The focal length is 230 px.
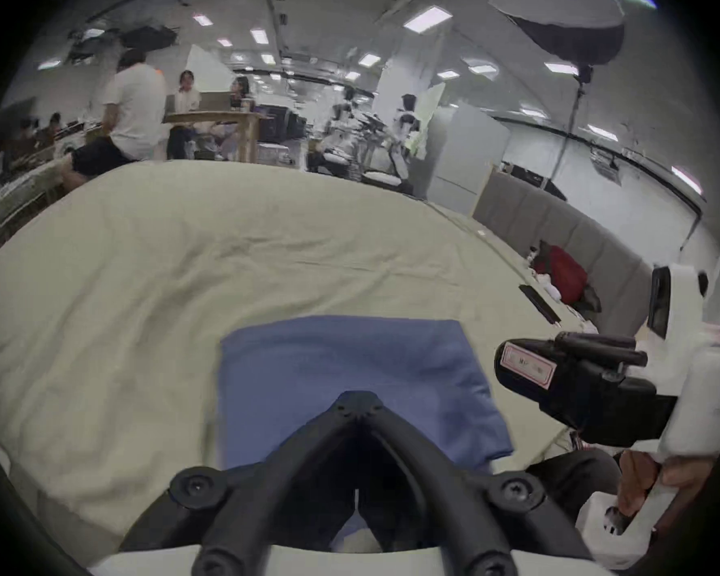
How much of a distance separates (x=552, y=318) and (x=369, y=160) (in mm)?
3687

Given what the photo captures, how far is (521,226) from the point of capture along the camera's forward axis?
96.0 centimetres

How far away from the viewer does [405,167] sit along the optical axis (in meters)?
2.879

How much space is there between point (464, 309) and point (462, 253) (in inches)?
12.28

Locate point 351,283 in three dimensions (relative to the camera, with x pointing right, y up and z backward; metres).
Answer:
(-0.012, 0.007, -0.333)

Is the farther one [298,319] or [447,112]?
[447,112]

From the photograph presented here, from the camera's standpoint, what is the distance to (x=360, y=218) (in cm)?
58.6

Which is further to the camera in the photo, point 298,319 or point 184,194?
point 184,194

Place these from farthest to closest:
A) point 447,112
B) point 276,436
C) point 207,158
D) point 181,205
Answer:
point 447,112 → point 207,158 → point 181,205 → point 276,436

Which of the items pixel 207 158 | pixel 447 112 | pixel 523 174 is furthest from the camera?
pixel 523 174

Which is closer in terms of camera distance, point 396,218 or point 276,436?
point 276,436

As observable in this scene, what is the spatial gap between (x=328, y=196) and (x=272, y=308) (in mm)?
543

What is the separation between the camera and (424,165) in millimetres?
3171

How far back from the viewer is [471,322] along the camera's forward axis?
1.147 ft

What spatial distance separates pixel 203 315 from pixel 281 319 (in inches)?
3.37

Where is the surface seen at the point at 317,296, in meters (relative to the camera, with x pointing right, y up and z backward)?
(-0.053, -0.010, -0.288)

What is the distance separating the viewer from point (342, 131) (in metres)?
3.114

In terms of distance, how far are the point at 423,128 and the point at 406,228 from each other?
3489 millimetres

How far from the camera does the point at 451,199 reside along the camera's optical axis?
3.139 metres

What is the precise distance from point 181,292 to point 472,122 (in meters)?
3.681

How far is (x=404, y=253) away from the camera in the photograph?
487 millimetres

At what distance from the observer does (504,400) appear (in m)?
0.236

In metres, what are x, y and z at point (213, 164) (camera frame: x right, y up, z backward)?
(-0.615, 0.527, -0.755)
